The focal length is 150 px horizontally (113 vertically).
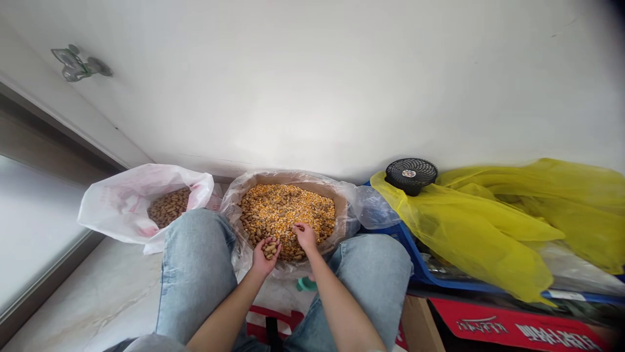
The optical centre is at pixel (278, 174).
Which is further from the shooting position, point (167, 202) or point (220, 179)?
point (220, 179)

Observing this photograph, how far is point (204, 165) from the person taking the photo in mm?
794

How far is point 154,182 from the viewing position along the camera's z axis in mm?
629

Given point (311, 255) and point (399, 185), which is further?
point (399, 185)

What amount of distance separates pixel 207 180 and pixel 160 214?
360 millimetres

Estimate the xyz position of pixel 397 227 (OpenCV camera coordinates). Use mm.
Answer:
(378, 224, 489)

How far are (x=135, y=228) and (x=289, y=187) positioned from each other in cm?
62.0

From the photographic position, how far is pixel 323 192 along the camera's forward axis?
746 millimetres

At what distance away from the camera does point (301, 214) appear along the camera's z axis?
63.0cm

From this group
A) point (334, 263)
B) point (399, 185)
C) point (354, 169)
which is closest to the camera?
point (334, 263)

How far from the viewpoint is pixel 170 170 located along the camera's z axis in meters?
0.618

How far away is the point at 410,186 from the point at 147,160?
1.181 m

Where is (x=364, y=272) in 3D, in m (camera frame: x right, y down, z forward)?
(0.184, 0.279, 0.332)

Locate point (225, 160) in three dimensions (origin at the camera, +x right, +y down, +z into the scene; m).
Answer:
(-0.254, -0.087, 0.735)

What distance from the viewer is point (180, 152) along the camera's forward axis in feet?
2.338

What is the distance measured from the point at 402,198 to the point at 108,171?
118.8 centimetres

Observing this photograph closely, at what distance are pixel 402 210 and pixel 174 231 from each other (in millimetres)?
616

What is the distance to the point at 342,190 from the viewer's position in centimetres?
62.9

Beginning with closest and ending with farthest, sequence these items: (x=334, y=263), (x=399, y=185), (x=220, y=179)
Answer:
(x=334, y=263) < (x=399, y=185) < (x=220, y=179)

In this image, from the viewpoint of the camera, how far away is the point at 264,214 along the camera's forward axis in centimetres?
60.5

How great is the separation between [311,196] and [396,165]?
39.3 centimetres

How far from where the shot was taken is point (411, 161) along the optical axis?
553 millimetres
